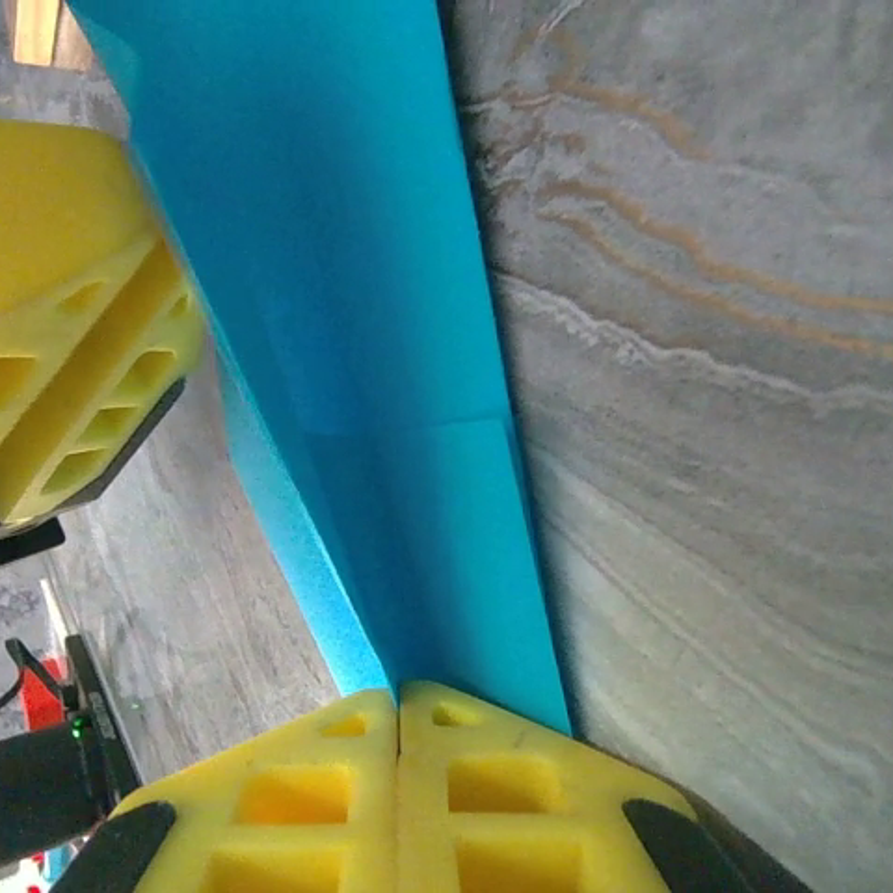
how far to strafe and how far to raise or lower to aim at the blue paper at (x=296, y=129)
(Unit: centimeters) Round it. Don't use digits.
left one centimetre; up seven centimetres

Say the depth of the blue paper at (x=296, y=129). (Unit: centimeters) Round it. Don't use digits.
eight centimetres

